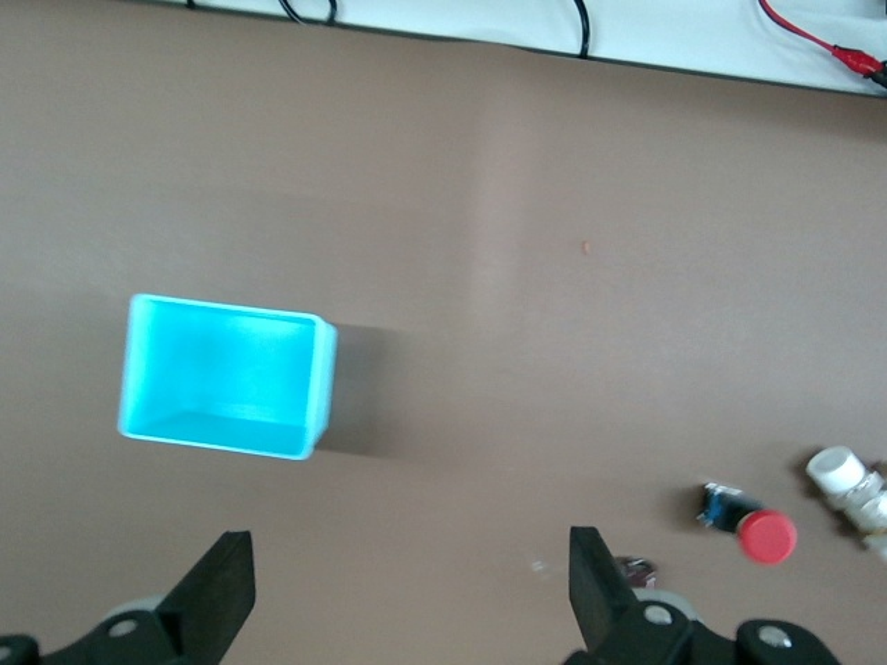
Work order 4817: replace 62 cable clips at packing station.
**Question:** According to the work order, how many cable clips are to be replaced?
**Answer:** 62 cable clips

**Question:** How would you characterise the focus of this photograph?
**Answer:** The photograph is slightly soft, with little fine detail.

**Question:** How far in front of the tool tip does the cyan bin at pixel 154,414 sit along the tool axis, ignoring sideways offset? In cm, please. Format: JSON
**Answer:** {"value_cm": 26.7}

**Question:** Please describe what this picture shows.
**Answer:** A brownish-grey surface is seen from above with an open container, small capped bottles near the right side, cables along the top edge and black gripper fingers at the bottom.

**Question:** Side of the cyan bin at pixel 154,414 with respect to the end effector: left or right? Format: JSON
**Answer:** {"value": "left"}

